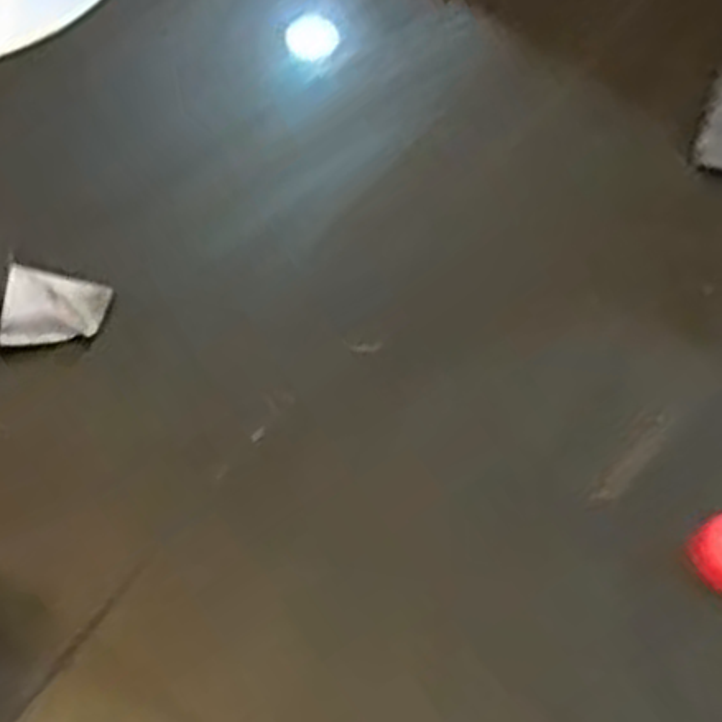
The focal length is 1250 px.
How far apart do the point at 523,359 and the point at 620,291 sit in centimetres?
5.0

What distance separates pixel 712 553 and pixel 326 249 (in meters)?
0.199

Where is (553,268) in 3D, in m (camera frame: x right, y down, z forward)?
(0.079, -0.037, 0.539)

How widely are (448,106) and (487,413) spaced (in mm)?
140

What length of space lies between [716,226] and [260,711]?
282mm

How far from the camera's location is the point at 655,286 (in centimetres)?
54.0

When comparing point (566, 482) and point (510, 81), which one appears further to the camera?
point (510, 81)

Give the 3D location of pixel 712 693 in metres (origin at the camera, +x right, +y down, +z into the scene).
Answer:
(0.132, 0.126, 0.477)

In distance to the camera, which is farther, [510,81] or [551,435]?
[510,81]

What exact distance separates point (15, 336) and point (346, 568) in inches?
6.63

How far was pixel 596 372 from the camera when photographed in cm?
52.3

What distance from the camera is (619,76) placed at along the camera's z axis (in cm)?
58.7

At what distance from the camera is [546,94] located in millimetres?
577

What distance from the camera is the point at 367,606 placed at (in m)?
0.523

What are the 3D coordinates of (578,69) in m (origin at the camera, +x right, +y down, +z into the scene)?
(0.095, -0.127, 0.586)

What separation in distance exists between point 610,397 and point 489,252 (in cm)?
7.9

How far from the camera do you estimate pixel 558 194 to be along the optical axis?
555 millimetres

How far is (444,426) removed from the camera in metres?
0.523

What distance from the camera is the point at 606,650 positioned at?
1.631 feet

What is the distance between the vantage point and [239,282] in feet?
1.754

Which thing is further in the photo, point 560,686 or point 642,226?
point 642,226
